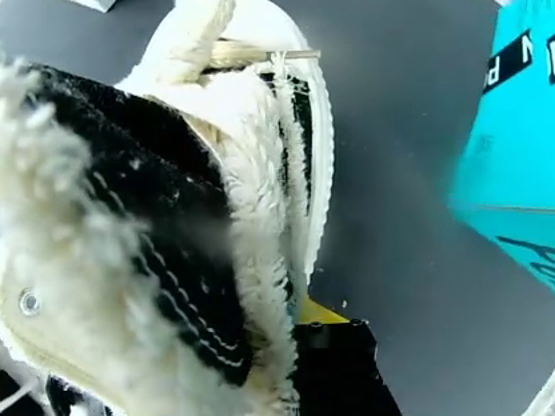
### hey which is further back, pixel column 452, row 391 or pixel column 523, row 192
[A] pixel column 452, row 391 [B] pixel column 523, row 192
[A] pixel column 452, row 391

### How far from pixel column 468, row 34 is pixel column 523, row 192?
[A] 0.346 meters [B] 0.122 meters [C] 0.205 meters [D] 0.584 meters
[C] 0.205 meters

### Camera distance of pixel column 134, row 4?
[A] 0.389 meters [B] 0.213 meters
[B] 0.213 meters

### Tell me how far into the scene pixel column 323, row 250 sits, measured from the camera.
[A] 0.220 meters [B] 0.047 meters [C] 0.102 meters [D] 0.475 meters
[A] 0.220 meters

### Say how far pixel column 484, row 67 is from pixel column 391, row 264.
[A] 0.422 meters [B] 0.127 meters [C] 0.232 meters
[C] 0.232 meters

